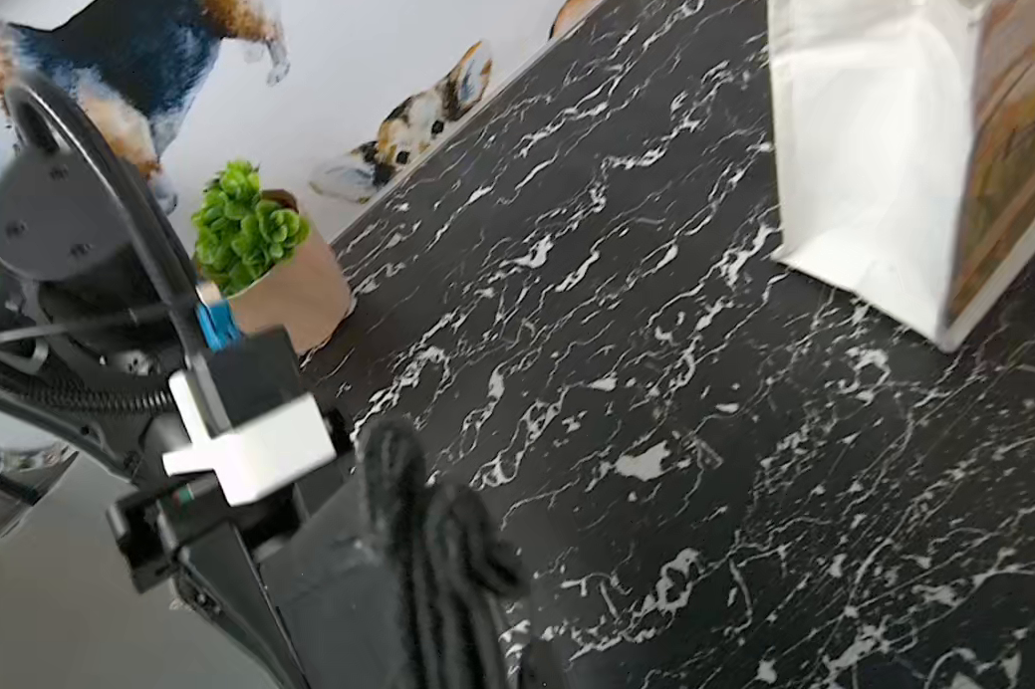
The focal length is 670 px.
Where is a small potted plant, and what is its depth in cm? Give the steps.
Position in the image: (265, 256)
Endpoints: (209, 183), (324, 342)
Size in pixels = sqrt((324 - 209)^2 + (342 - 183)^2) = 196 px
Real size ≈ 18.8 cm
Depth = focal length * real size / size in pixels = 670 * 18.8 / 196 = 64.3 cm
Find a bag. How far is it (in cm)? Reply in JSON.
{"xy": [995, 12], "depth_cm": 30.9}
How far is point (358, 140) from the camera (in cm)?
86.2
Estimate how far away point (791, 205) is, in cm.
49.0
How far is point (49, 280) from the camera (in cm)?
24.2
